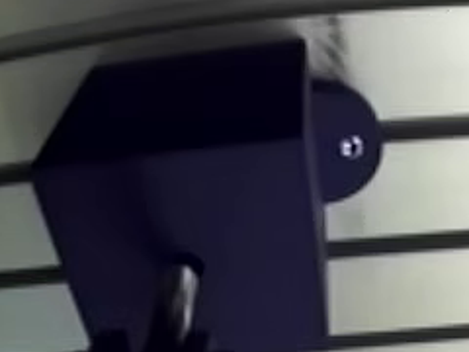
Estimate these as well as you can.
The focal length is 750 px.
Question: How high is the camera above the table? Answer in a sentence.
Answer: It's 23.5 cm up.

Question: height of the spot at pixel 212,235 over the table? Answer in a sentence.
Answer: It's 7.0 cm up.

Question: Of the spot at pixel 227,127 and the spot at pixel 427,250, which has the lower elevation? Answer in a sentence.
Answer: The spot at pixel 427,250 is lower.

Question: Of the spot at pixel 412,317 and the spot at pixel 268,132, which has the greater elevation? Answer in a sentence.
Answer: It's the spot at pixel 268,132.

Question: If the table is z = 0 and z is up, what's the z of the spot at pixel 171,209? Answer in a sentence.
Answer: Its height is 7.0 cm.

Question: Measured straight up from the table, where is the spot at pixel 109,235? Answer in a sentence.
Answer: Its height is 7.1 cm.

